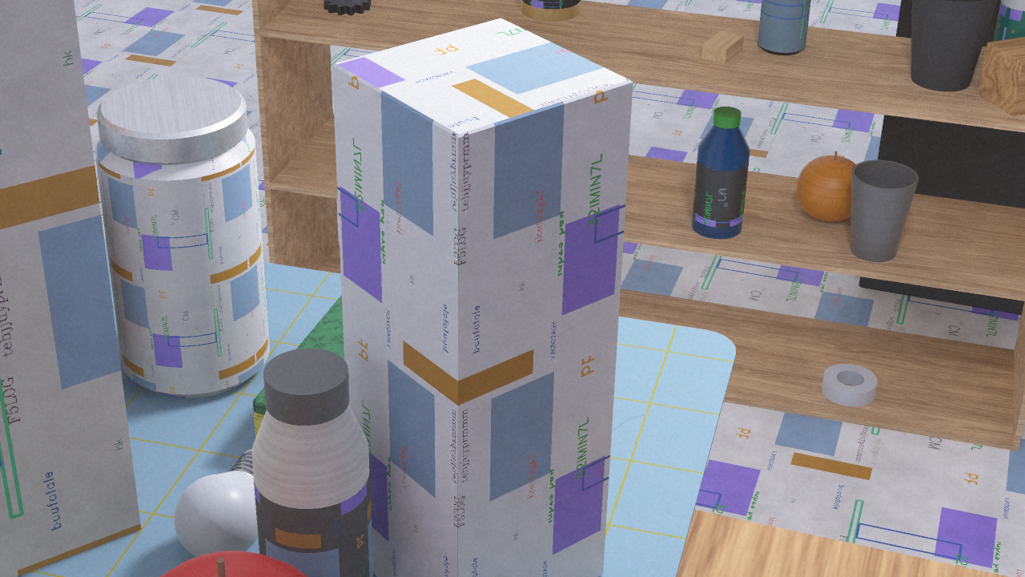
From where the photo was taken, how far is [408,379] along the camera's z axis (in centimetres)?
56.9

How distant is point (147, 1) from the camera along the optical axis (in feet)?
9.751

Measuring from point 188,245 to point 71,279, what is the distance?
11.1 centimetres

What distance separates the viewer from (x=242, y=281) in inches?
28.55

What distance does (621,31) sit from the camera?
1823mm

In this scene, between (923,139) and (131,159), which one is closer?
(131,159)

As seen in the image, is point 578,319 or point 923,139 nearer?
point 578,319

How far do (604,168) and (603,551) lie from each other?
0.173m

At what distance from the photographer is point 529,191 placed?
0.526m

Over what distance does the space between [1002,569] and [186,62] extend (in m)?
1.660

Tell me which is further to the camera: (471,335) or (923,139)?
(923,139)

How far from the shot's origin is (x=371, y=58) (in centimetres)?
54.7

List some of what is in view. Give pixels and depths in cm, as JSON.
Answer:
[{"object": "bottle", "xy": [312, 469], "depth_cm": 56.7}, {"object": "box", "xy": [483, 297], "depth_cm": 53.3}]

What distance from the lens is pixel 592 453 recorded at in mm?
607

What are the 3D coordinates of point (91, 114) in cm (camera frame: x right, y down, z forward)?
(-66.7, -27.6, 254.0)

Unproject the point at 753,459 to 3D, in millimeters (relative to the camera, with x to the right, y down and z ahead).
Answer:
(269, 191, 1786)

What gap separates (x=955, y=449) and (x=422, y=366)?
1.368 meters

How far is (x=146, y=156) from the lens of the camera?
0.681 metres
